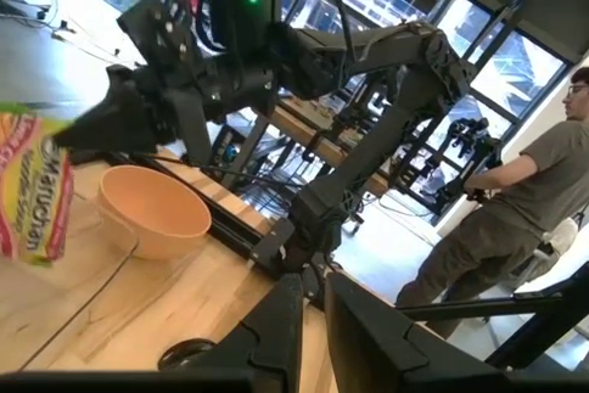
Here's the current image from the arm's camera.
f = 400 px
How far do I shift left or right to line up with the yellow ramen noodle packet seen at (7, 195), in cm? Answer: left 24.5 centimetres
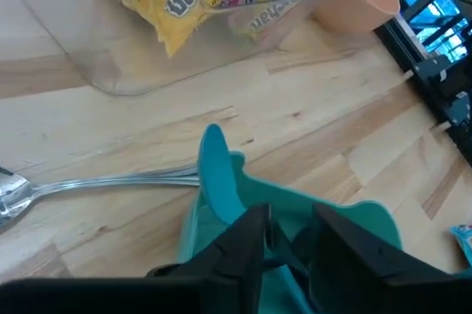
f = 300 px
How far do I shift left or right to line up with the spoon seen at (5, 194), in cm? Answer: left 13.8 centimetres
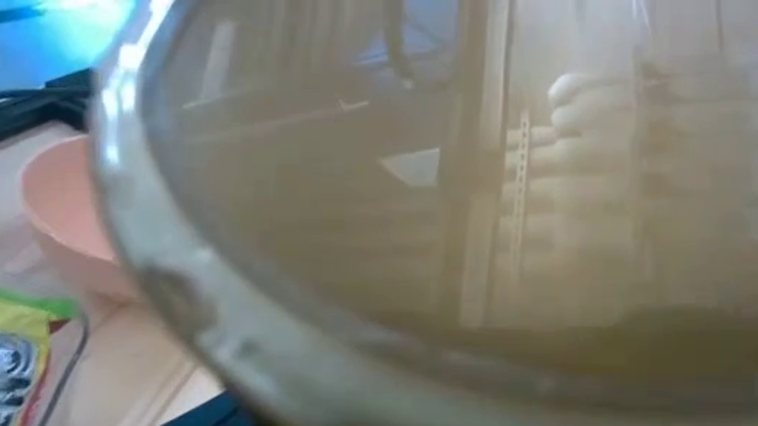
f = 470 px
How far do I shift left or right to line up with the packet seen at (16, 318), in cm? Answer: left 19.6 centimetres
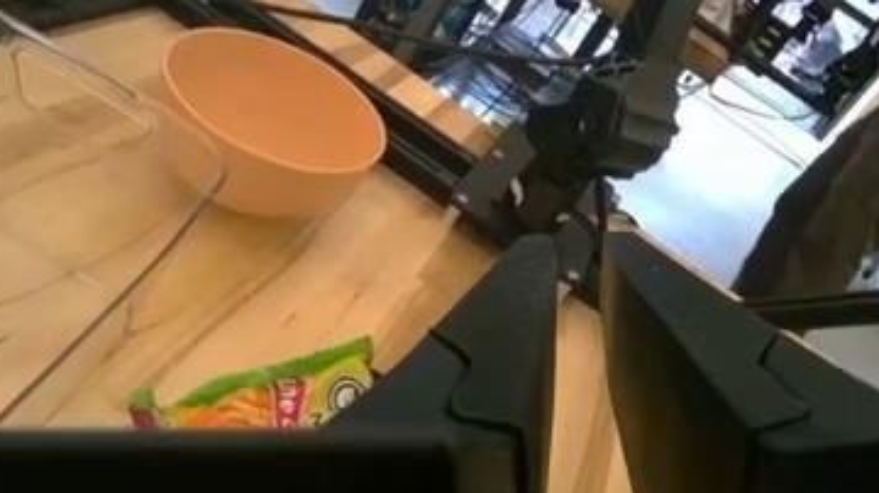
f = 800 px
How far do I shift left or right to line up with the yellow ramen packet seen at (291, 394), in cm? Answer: left 11.5 centimetres
